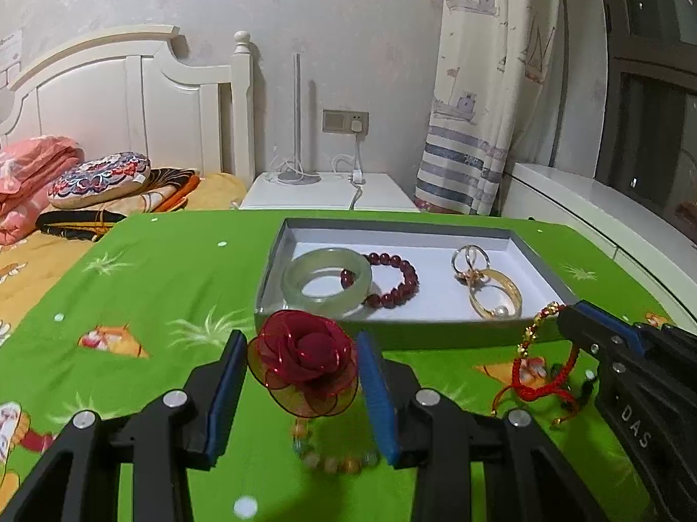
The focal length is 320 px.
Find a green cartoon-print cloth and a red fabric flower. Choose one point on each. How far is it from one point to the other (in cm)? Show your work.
Green cartoon-print cloth: pixel (175, 280), depth: about 30.1 cm
Red fabric flower: pixel (302, 354), depth: about 11.6 cm
Gap across the image: about 12.8 cm
Depth gap = 30.1 - 11.6 = 18.5 cm
Distance = sqrt(gap across the image^2 + depth gap^2) = sqrt(12.8^2 + 18.5^2) = 22.5 cm
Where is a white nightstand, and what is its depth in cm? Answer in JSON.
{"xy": [333, 192], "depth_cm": 98.9}
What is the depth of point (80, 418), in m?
0.062
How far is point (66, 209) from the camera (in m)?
0.752
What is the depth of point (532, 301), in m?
0.266
